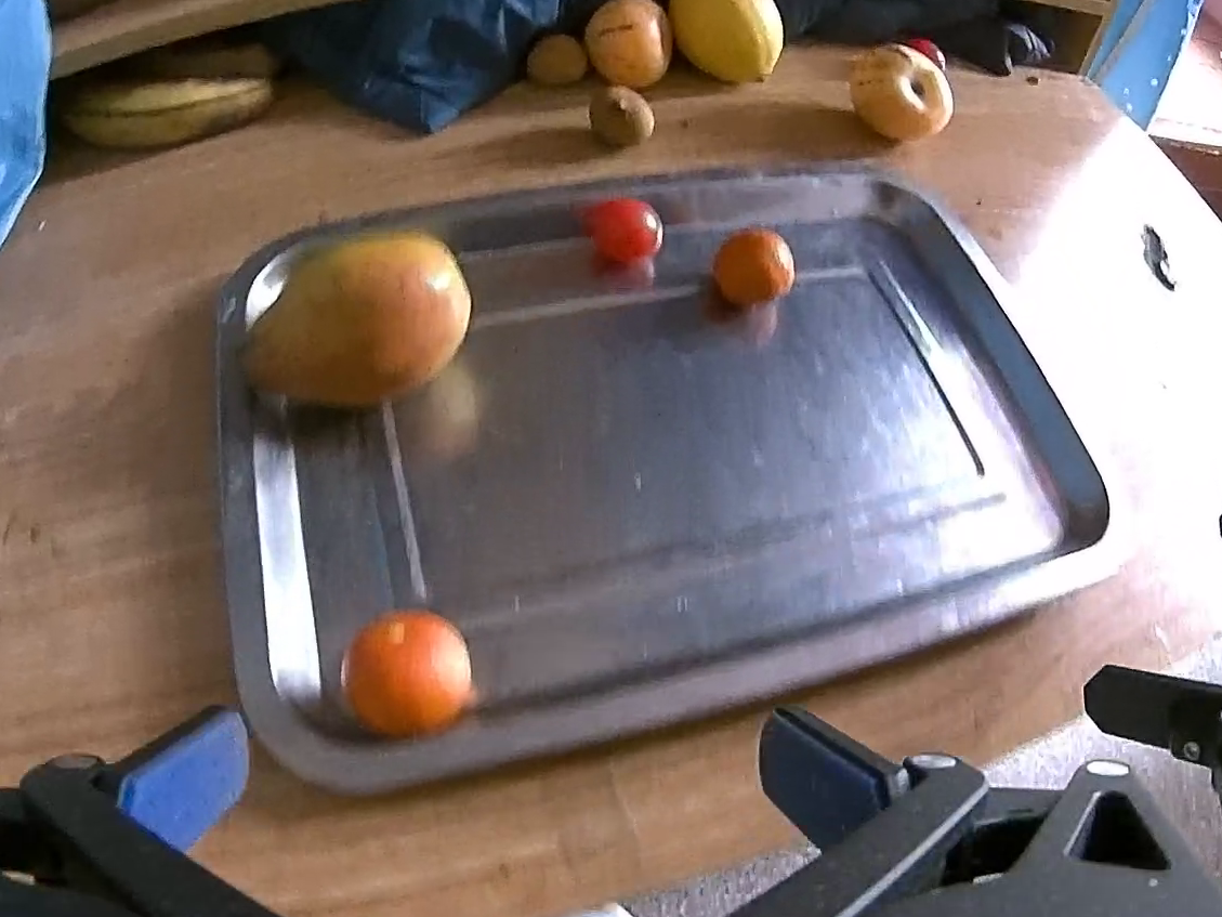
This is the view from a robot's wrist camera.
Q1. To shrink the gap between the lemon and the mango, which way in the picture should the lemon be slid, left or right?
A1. left

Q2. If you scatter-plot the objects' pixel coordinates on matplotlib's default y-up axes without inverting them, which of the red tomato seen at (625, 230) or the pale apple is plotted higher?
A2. the red tomato

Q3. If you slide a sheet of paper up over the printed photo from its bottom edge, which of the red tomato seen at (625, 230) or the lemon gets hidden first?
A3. the red tomato

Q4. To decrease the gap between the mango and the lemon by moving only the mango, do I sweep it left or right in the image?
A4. right

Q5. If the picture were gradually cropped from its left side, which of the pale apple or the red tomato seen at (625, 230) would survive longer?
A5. the pale apple

